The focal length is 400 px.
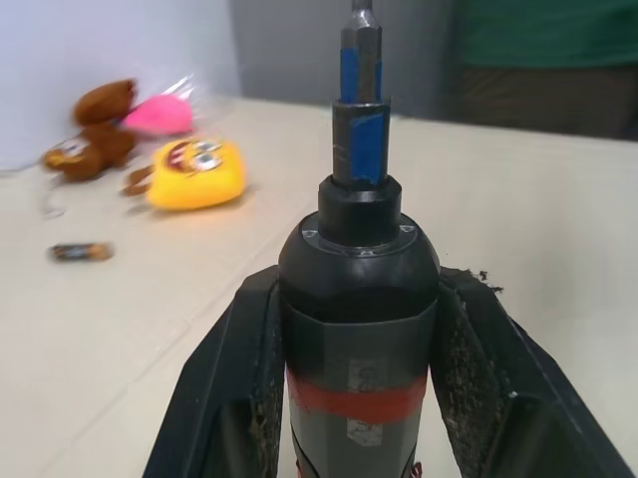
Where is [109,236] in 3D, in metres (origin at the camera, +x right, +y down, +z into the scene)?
(-0.192, -0.005, 0.363)

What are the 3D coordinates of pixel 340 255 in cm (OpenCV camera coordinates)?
(0.4, 0.2, 7.2)

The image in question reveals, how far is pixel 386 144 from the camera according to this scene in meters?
0.07

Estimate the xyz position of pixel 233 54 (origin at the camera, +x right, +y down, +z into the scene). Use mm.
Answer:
(-166, -382, 789)

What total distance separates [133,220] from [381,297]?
0.37 meters

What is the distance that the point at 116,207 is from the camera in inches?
15.98

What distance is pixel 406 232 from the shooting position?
0.253 feet

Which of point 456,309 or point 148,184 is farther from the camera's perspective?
point 148,184

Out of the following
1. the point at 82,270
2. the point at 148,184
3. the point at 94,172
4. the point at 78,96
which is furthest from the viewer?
the point at 78,96

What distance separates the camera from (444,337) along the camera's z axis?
7.8cm

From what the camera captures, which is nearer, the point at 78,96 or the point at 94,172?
the point at 94,172

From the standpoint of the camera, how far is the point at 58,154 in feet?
1.44

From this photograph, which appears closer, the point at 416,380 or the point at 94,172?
the point at 416,380

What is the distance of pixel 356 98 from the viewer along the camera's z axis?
6.8 centimetres

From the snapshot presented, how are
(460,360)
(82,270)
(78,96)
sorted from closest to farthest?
(460,360) → (82,270) → (78,96)

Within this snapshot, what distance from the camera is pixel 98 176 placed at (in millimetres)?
465

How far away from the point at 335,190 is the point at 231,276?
9.81 inches

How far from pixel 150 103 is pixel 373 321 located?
570 millimetres

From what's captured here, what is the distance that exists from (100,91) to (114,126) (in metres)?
0.05

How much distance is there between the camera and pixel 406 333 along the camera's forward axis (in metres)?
0.07

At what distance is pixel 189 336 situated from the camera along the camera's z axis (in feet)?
0.85

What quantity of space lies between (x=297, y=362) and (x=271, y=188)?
0.36 m

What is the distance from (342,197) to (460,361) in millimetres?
37
